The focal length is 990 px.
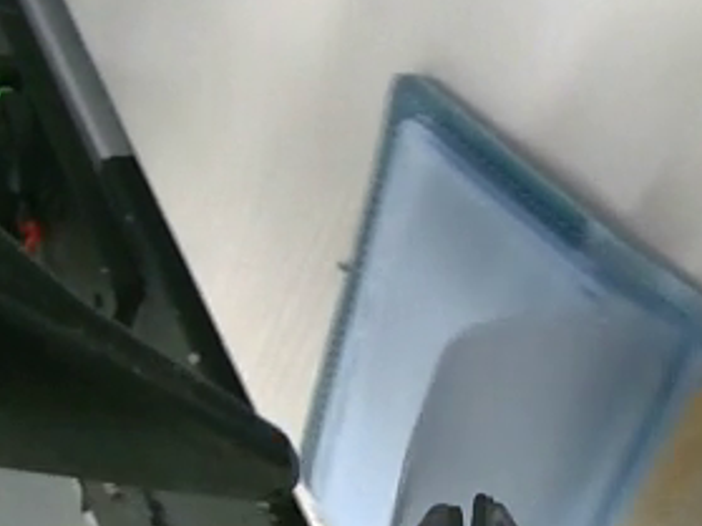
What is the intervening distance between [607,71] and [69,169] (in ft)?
0.75

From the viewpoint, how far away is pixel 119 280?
320mm

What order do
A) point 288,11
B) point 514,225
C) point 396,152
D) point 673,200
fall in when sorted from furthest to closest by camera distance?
point 288,11, point 396,152, point 514,225, point 673,200

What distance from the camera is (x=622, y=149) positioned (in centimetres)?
15.2

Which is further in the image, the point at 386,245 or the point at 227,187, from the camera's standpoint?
the point at 227,187

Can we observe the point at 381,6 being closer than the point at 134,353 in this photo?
No

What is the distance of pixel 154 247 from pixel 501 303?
0.538 ft

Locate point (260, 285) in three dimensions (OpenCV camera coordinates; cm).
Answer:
(-2.2, 0.6, 25.8)

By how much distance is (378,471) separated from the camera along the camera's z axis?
0.719ft

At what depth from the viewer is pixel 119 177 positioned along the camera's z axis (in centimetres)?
32.9

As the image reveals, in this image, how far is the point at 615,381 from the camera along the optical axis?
148 mm

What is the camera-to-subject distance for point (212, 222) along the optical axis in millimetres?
279

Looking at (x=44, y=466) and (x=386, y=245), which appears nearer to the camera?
(x=44, y=466)

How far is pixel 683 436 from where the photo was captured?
138 millimetres

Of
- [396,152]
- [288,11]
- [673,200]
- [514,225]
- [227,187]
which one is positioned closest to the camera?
[673,200]

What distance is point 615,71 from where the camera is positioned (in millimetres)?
152

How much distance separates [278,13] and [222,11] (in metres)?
0.03

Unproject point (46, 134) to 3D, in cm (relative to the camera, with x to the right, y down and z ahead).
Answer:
(-9.9, -4.1, 35.1)

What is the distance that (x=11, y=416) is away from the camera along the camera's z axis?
0.17 m

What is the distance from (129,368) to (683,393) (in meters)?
0.08

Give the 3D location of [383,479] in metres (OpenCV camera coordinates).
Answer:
(0.007, 0.048, 0.218)

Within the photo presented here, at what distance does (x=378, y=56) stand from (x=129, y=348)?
0.277ft

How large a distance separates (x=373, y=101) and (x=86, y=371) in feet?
0.28
